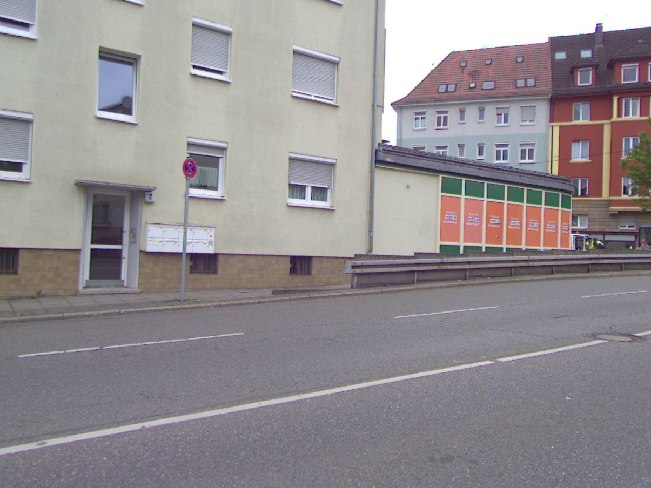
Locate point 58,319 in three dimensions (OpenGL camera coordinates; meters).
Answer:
(-4.45, -1.21, -8.65)

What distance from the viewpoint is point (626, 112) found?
156 feet

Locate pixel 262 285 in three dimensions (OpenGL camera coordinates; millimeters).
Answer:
(-1653, -1050, -13827)

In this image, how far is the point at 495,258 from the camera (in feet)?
55.4

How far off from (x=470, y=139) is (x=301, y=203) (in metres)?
40.8

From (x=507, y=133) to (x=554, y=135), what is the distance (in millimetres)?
4037

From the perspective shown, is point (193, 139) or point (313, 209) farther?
point (313, 209)

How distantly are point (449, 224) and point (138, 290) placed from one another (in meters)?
10.9

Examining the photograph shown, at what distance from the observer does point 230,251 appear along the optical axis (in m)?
13.7

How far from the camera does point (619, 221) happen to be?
160 feet

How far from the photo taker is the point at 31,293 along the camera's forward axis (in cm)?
1076

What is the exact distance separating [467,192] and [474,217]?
3.00 feet

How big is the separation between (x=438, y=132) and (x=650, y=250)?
32.7m

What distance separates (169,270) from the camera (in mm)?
12683

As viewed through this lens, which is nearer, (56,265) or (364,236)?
(56,265)

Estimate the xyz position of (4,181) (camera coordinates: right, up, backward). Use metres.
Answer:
(-6.59, 1.23, -10.51)

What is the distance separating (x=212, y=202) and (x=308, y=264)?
341 cm

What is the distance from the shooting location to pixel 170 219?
41.2 ft

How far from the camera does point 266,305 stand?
418 inches

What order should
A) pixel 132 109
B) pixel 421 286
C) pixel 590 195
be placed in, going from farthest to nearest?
pixel 590 195 > pixel 421 286 > pixel 132 109

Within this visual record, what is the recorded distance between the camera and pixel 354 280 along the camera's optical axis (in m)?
13.8

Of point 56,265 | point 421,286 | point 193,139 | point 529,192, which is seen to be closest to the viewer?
point 56,265

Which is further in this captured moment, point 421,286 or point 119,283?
point 421,286
